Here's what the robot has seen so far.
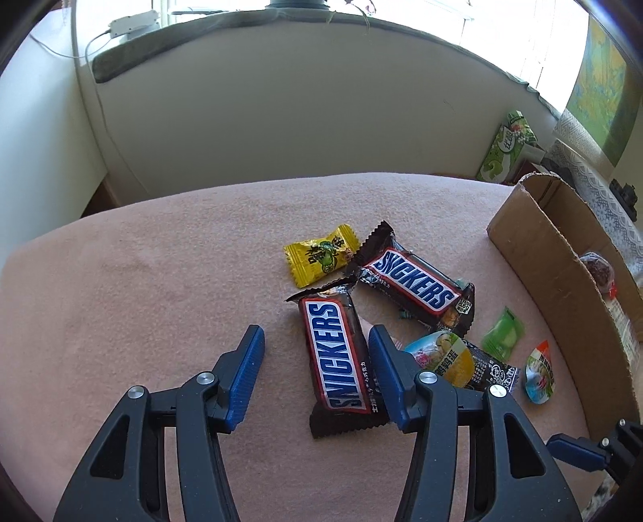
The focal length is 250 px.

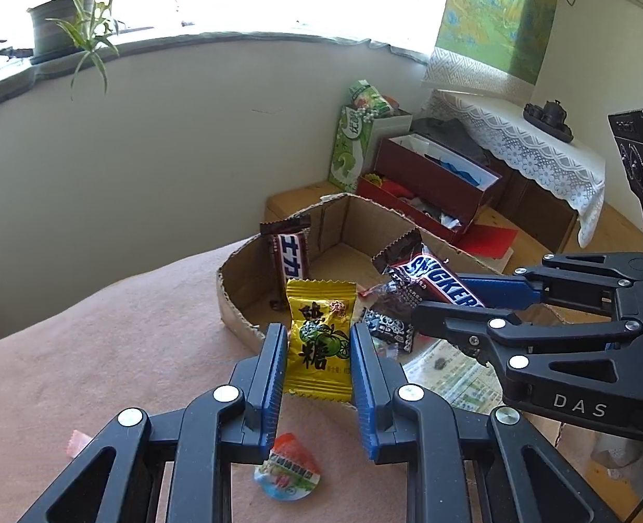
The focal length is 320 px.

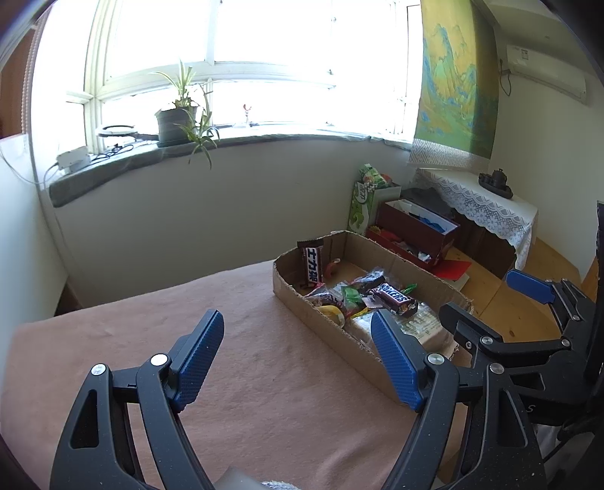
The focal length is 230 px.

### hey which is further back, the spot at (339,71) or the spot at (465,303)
the spot at (339,71)

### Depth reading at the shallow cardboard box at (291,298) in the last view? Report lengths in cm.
approximately 29.5 cm

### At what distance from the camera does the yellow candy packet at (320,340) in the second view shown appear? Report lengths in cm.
approximately 11.9 cm

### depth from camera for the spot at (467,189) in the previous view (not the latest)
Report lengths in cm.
approximately 68.6 cm

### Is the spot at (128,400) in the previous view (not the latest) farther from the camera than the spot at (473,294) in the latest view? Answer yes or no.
no

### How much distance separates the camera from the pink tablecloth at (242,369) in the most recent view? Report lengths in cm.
approximately 24.5 cm

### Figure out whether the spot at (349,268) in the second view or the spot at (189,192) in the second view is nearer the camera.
the spot at (349,268) in the second view

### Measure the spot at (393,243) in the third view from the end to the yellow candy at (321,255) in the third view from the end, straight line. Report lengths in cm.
approximately 4.4 cm

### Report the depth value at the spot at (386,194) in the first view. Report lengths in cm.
approximately 19.7 cm

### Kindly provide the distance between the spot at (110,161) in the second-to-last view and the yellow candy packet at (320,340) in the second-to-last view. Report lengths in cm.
approximately 58.9 cm

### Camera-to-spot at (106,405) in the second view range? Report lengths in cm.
approximately 18.0 cm

